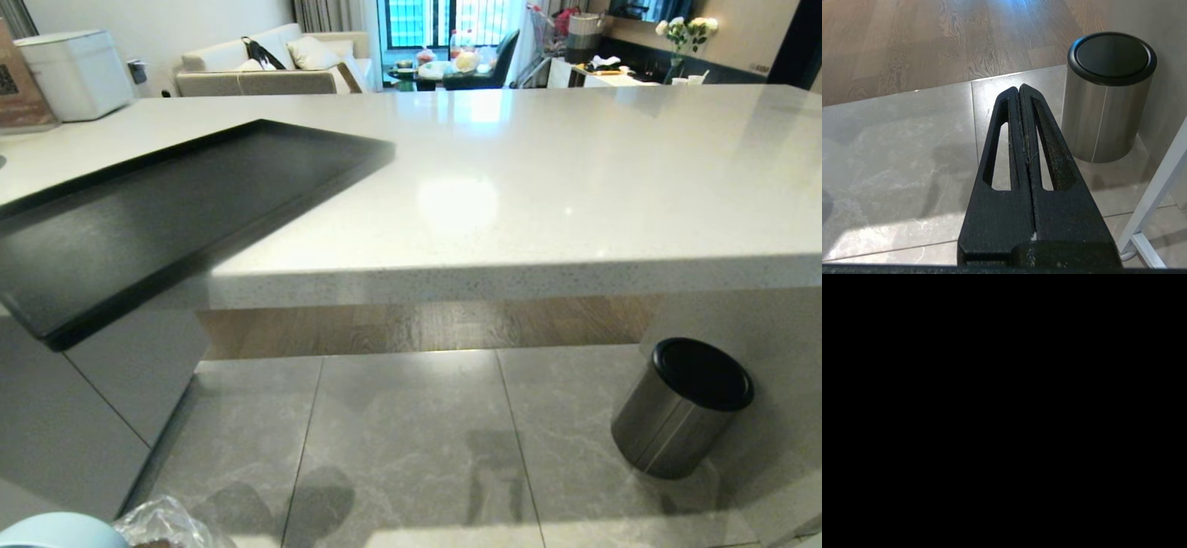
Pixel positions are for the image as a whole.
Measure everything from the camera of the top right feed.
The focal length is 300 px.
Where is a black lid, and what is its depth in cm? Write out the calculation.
Position in the image: (1113, 57)
Edges: (1068, 58), (1156, 58)
Size in pixels = 1156 - 1068 = 88 px
Physical size ≈ 19.5 cm
Depth = focal length · physical size / size in pixels = 300 · 19.5 / 88 = 66.5 cm
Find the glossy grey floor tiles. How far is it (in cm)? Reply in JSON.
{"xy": [882, 158], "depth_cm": 94.6}
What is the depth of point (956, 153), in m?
0.919
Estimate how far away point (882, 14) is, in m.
1.548
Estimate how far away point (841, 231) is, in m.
0.802
